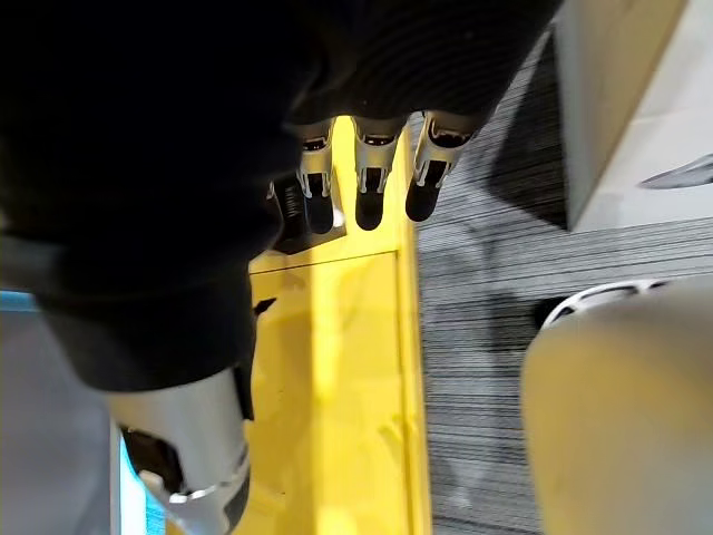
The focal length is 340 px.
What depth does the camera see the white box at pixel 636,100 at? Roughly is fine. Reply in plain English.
The white box at pixel 636,100 appears at a camera distance of 8in.
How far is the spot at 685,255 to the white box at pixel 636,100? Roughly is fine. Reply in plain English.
The real-world distance between the spot at 685,255 and the white box at pixel 636,100 is approximately 15in.
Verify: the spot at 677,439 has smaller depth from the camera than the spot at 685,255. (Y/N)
Y
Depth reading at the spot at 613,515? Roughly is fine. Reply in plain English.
The distance from the camera to the spot at 613,515 is 3in.
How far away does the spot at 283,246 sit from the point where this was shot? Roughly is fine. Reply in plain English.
From the viewpoint of this photo, the spot at 283,246 is 19in away.
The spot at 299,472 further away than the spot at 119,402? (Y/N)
Y
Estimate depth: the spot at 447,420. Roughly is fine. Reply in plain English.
The depth of the spot at 447,420 is 23in.
